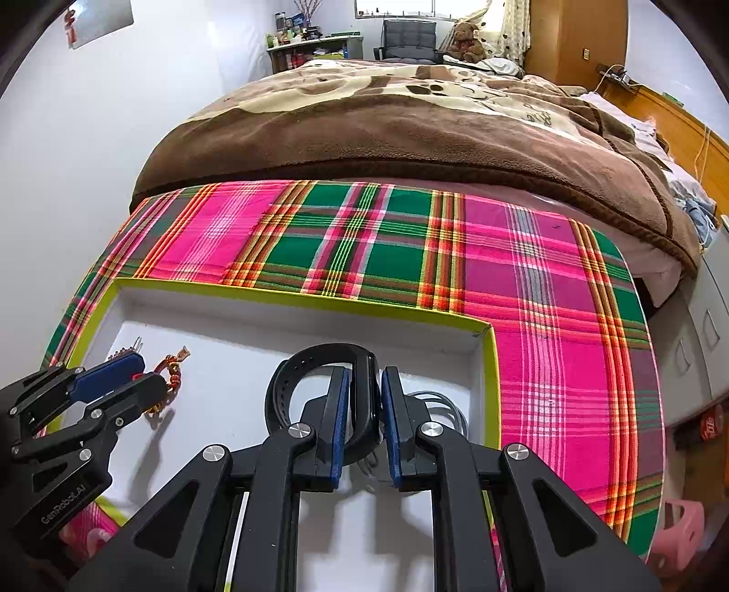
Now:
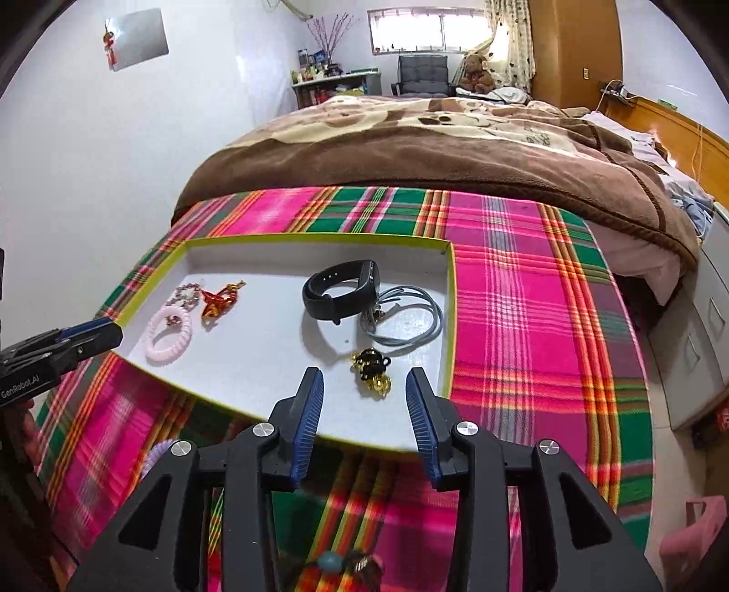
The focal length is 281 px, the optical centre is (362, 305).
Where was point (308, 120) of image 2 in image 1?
[280, 86]
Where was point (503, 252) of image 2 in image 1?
[540, 308]
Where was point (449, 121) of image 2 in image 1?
[441, 91]
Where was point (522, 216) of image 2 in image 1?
[556, 241]
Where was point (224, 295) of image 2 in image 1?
[165, 372]
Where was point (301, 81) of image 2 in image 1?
[277, 45]
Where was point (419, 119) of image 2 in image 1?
[408, 87]
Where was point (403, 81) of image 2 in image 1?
[386, 45]
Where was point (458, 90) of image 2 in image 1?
[446, 57]
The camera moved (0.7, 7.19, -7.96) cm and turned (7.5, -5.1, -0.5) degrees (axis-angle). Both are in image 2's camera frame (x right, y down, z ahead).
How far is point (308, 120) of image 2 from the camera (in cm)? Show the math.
Match in image 1: (280, 86)
Lens distortion: too large to triangulate
Estimated depth ≈ 86.6 cm
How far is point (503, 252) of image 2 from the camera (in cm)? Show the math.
Match in image 1: (540, 308)
Lens distortion: too large to triangulate
Estimated depth ≈ 23.1 cm
